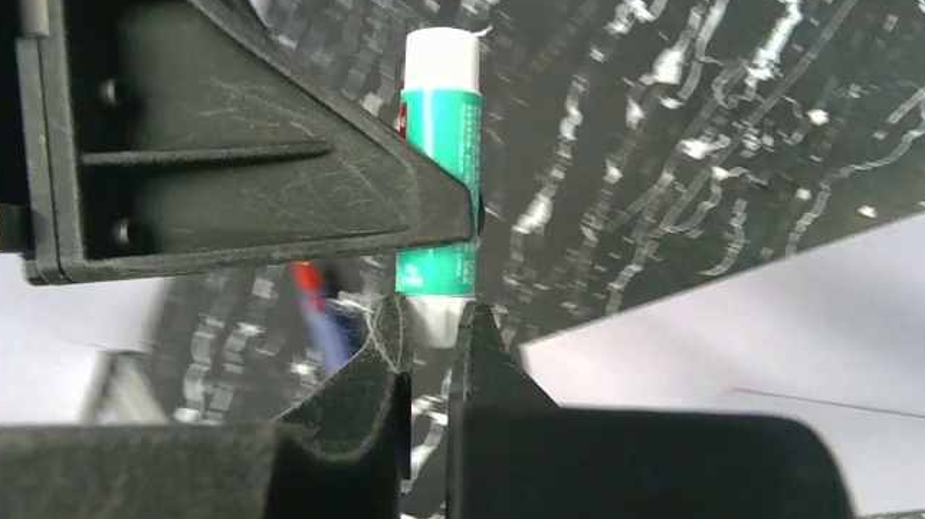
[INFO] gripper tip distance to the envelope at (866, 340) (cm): 20.6
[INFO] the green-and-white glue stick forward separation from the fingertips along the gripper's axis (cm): 3.2
